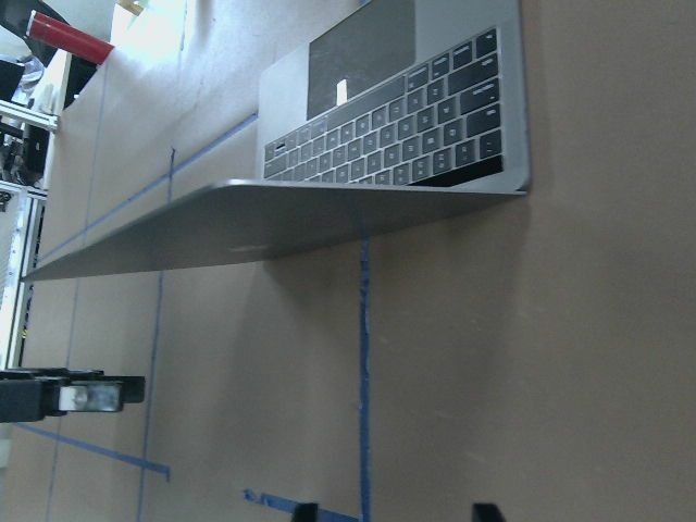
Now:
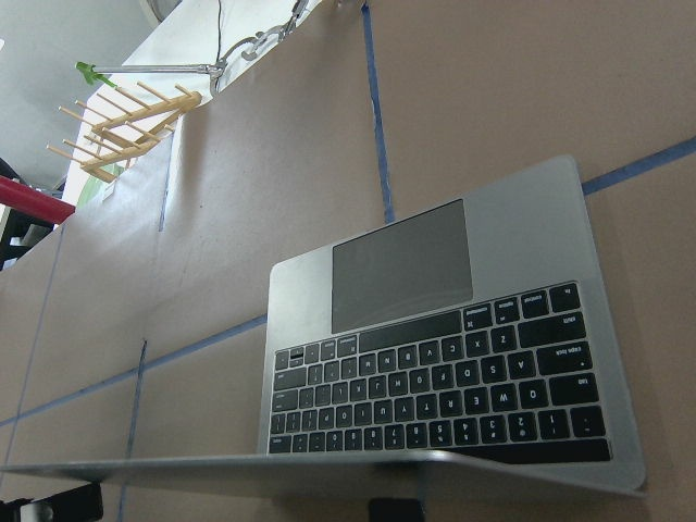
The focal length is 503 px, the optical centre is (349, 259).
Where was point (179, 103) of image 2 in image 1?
out of view
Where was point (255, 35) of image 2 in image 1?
out of view
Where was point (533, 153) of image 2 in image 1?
out of view
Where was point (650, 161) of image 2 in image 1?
out of view
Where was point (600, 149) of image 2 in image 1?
out of view
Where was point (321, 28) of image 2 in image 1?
out of view
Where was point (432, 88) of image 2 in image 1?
out of view
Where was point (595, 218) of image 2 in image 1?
out of view
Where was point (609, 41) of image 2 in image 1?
out of view
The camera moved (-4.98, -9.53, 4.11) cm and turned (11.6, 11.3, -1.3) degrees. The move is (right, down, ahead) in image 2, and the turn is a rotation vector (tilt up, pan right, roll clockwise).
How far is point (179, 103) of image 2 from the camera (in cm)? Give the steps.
In image 1: out of view, so can't triangulate
Estimated depth ≈ 106.3 cm
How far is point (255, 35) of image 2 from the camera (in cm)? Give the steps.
In image 1: out of view, so can't triangulate
Estimated depth ≈ 97.3 cm
